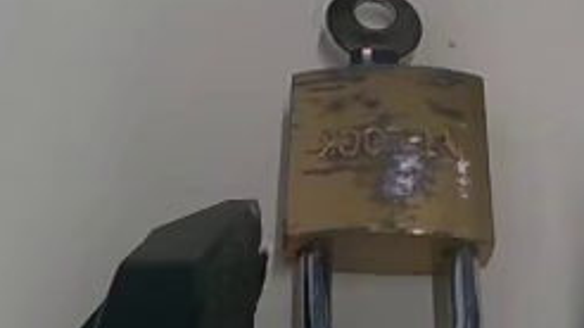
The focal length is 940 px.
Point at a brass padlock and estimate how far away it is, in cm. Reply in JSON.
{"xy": [388, 165], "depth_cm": 10.2}
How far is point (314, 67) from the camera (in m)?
0.123
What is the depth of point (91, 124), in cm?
11.7
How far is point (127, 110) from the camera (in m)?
0.119
